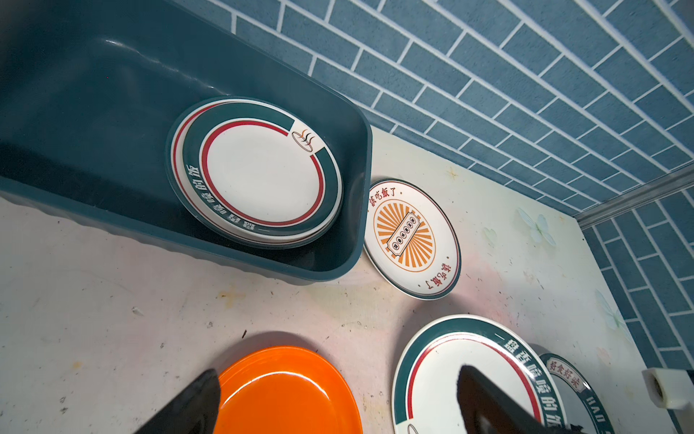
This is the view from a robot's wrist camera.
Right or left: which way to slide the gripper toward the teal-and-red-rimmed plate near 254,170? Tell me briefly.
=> The teal-and-red-rimmed plate near 254,170 lies to the gripper's left.
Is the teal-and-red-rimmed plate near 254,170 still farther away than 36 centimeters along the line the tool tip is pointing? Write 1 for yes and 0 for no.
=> 0
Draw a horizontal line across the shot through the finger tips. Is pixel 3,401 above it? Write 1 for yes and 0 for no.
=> 0.
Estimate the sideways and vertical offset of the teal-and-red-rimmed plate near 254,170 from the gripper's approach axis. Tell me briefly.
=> Move 9.4 centimeters left and 2.5 centimeters up.
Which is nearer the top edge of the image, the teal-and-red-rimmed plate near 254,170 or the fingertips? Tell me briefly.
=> The teal-and-red-rimmed plate near 254,170 is nearer the top of the image than the fingertips.
